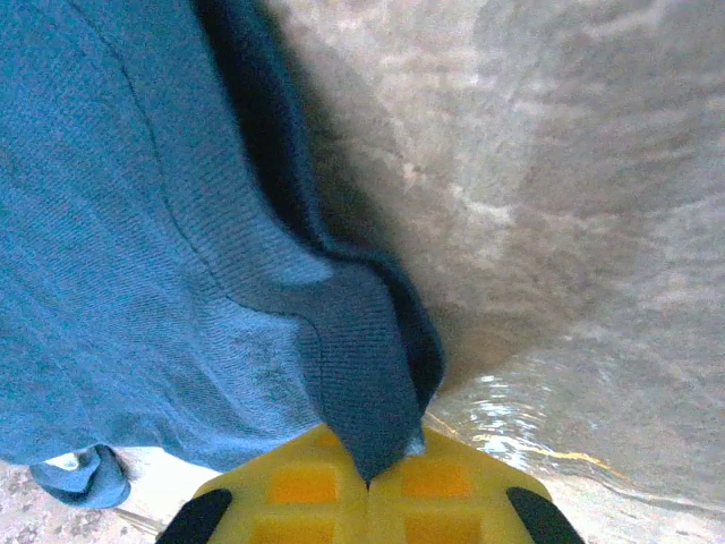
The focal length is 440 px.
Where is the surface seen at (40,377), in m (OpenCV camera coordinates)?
(-0.135, 0.044, 0.183)

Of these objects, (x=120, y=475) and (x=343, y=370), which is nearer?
(x=343, y=370)

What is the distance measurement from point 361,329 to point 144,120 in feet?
0.139

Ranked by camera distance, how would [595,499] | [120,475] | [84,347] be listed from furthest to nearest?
[120,475] > [84,347] > [595,499]

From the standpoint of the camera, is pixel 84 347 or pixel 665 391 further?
pixel 84 347

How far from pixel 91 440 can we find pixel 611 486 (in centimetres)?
22.4

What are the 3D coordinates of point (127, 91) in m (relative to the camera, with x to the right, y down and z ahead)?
(-0.032, -0.025, 0.060)

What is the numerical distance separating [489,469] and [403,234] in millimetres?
40

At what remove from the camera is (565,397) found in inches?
2.53

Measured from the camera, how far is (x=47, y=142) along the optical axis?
77 millimetres

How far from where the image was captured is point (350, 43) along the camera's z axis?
0.146 feet

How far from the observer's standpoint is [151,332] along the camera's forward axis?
0.115 m

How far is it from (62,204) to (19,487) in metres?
0.819

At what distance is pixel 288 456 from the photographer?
0.074 meters

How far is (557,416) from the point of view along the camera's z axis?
68 millimetres

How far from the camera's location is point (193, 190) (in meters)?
0.063

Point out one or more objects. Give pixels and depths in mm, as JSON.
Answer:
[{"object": "navy t-shirt", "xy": [363, 375], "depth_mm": 65}]

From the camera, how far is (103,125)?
0.221 ft
